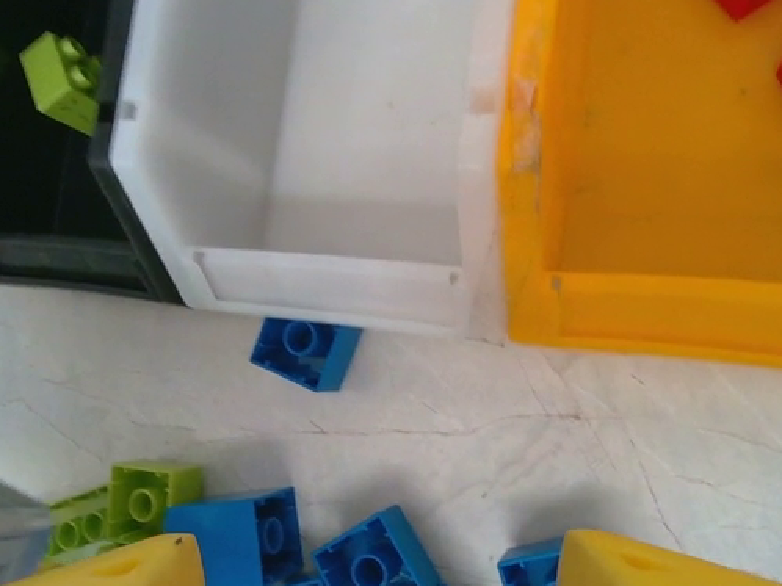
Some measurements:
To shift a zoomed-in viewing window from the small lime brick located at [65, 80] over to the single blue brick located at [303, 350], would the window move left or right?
right

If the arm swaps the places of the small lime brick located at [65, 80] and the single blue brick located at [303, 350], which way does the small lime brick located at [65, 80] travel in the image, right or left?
right

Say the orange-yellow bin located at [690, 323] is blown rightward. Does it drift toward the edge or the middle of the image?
the edge

